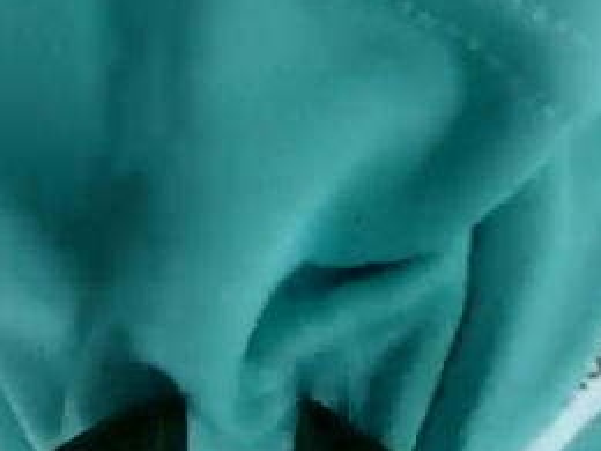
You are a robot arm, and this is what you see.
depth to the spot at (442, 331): 12.5 centimeters
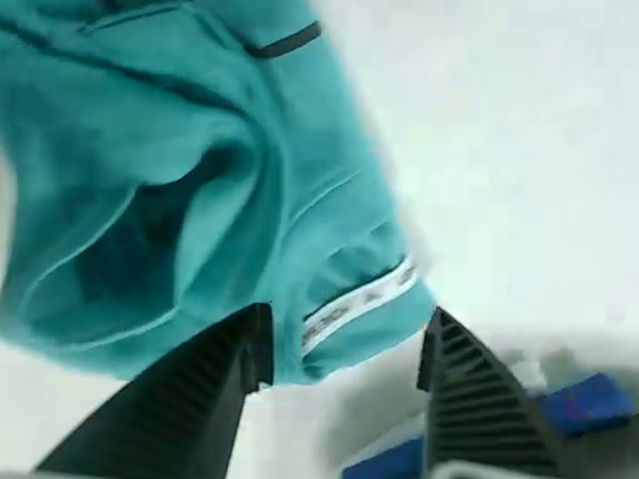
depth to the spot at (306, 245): 19.7 centimeters
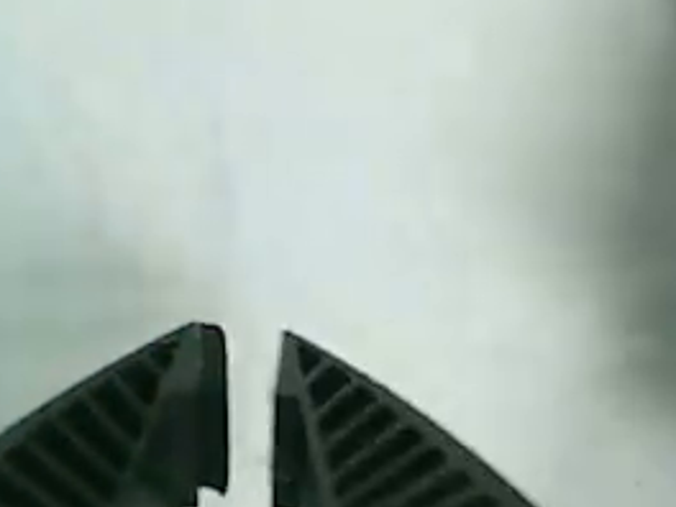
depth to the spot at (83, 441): 10.9 centimeters
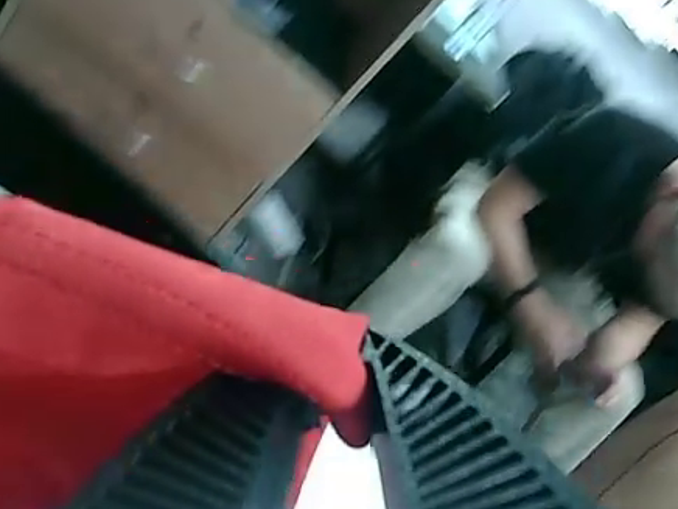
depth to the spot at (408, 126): 204.5 centimeters
